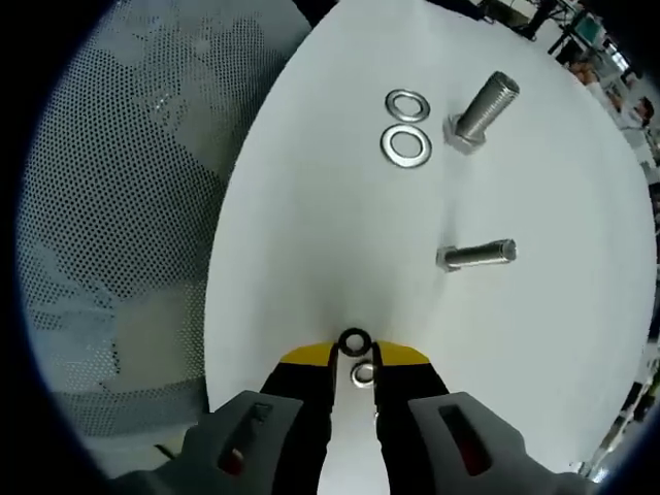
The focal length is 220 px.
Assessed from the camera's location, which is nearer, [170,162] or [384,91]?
[170,162]

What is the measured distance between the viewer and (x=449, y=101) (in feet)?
0.473

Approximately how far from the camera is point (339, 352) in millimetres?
127

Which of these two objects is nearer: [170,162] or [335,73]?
[170,162]

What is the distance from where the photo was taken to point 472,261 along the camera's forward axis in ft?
0.308

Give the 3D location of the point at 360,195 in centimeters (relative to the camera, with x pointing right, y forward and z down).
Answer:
(1.0, 13.7, -3.4)

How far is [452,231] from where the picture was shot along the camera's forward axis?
0.437 ft

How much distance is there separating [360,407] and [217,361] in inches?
4.35

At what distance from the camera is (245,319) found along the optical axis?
0.429 feet

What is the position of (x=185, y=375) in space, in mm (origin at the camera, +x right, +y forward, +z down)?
(-135, 123, 108)

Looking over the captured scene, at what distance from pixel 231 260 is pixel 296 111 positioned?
0.402 feet

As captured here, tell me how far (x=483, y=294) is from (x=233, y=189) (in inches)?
7.59

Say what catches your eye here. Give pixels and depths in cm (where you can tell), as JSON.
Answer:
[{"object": "upright stud", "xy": [483, 109], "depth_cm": 9.3}, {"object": "dark ring", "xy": [354, 341]}, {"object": "small silver washer", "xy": [362, 374], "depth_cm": 12.5}]

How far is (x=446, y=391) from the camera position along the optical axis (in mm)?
63

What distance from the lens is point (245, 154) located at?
0.142 metres

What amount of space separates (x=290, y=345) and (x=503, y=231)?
17.2 centimetres

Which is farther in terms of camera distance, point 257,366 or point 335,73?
point 335,73

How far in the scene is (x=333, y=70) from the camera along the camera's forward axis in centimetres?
15.0
